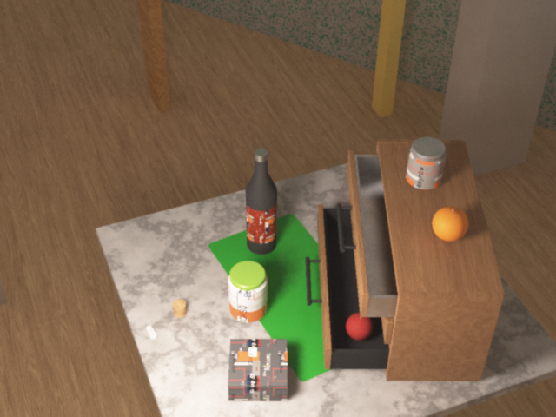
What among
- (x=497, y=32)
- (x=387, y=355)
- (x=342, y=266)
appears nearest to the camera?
(x=387, y=355)

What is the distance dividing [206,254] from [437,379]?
655mm

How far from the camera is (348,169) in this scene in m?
2.062

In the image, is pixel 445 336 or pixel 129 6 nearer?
pixel 445 336

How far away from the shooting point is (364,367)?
6.227ft

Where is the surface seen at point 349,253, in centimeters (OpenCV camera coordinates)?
(17.9, 11.2, 215.8)

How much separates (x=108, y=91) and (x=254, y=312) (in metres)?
2.594

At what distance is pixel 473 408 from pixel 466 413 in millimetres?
29

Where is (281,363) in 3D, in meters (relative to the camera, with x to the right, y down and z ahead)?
(0.008, 0.334, 1.857)

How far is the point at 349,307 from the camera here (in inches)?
79.85

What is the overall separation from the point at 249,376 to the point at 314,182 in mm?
717

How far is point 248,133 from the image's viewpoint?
160.28 inches

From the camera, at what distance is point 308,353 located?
76.69 inches

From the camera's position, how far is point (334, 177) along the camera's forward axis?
2396 millimetres

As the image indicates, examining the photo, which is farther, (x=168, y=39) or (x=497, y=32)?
(x=168, y=39)

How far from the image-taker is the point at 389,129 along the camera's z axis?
409.9 cm

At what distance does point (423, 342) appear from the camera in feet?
5.916

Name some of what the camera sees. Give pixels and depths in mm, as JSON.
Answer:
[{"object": "jar", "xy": [248, 291], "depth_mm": 1937}, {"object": "cylinder", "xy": [179, 307], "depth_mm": 2002}]
